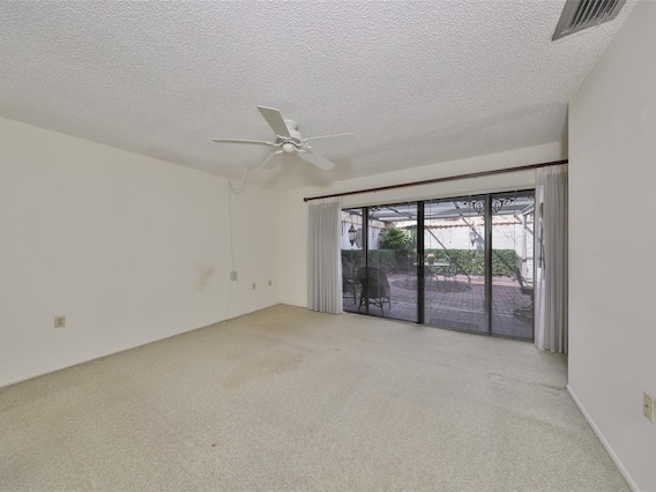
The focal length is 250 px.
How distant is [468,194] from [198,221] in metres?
3.74

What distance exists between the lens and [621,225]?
4.17 feet

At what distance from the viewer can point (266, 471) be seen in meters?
1.31

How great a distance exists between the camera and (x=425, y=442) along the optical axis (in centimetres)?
148

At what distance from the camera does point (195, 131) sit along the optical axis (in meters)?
2.38

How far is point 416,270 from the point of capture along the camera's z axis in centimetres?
361

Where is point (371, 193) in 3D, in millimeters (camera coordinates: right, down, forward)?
(694, -838, 3897)

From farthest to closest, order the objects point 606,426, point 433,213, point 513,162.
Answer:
1. point 433,213
2. point 513,162
3. point 606,426

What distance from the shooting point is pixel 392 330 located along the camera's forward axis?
3353mm

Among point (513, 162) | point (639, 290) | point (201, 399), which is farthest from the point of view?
point (513, 162)

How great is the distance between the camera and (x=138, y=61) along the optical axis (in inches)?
59.2

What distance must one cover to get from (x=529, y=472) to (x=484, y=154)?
10.2 ft

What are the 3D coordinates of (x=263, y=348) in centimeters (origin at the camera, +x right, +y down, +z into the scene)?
(-74, 118, 285)

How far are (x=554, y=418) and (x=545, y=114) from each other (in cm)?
242

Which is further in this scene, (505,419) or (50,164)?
(50,164)

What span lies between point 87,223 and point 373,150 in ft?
10.5

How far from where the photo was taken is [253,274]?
4397 millimetres

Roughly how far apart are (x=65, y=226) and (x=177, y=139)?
1.39 m

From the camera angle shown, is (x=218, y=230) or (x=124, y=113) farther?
(x=218, y=230)

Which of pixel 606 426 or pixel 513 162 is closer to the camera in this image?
pixel 606 426

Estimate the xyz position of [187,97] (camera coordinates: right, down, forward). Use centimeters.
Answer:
(-106, -113, 186)

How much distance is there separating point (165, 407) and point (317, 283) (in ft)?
9.16

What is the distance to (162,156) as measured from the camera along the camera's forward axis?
9.93ft
